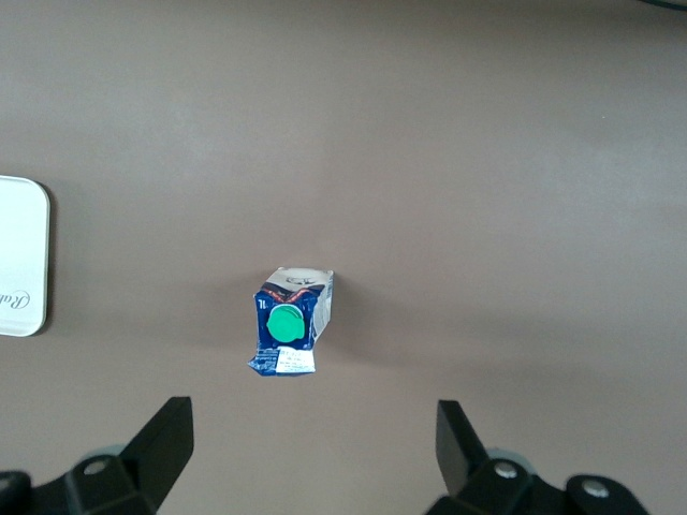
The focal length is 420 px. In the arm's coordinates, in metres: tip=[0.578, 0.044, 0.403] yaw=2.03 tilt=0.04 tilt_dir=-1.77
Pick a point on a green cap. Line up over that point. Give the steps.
Green cap: at (284, 324)
Spot straight below the gripper: (346, 276)
Error right in the image ≈ -0.056 m
Error up in the image ≈ -0.025 m
Image right, in the arm's axes = (cos(yaw), sin(yaw)) = (cos(2.03), sin(2.03)) = (-0.443, 0.896)
Image up, in the arm's axes = (-sin(yaw), cos(yaw)) = (-0.896, -0.443)
Move = error right × image right + error up × image up = -0.056 × (-0.443, 0.896) + (-0.025) × (-0.896, -0.443) = (0.047, -0.039) m
Target = tip + move = (0.578, 0.044) + (0.047, -0.039) = (0.625, 0.005) m
Length of the move = √(0.047² + (-0.039)²) = 0.061 m
Lined up already (within 0.02 m)? 0.061 ≥ 0.02, so no
